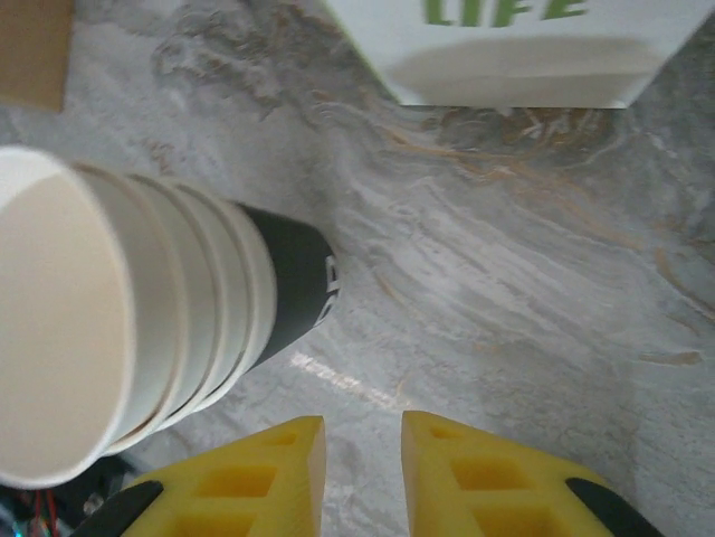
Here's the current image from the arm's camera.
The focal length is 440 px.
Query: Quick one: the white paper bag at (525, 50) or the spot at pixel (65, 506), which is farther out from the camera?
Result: the spot at pixel (65, 506)
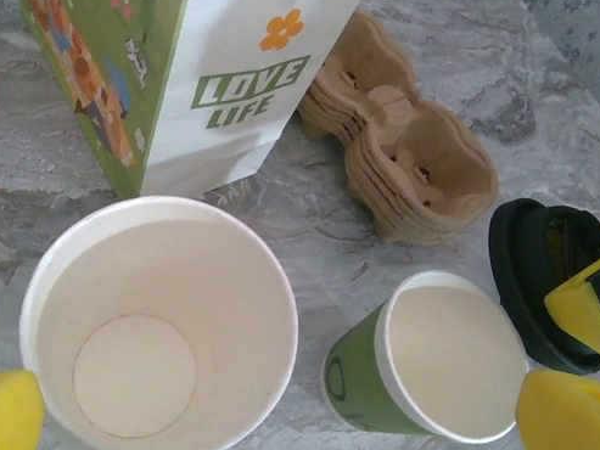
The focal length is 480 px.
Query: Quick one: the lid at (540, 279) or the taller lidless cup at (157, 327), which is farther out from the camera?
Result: the taller lidless cup
